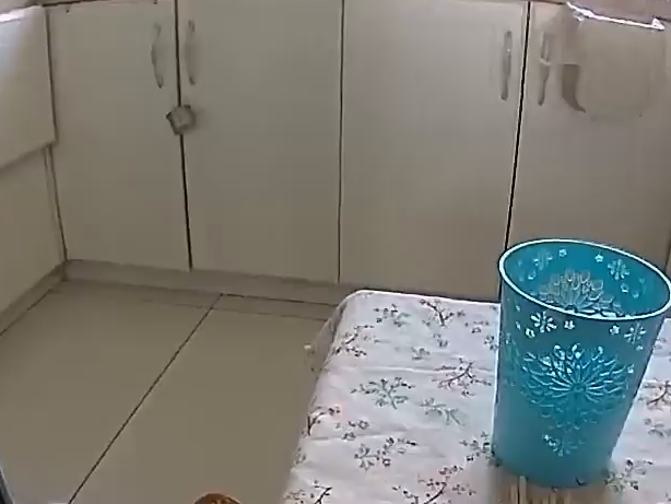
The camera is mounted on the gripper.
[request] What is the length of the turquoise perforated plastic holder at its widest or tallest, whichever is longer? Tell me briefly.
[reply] It's 19.3 cm long.
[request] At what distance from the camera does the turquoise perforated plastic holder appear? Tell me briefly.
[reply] Maybe 45.7 cm.
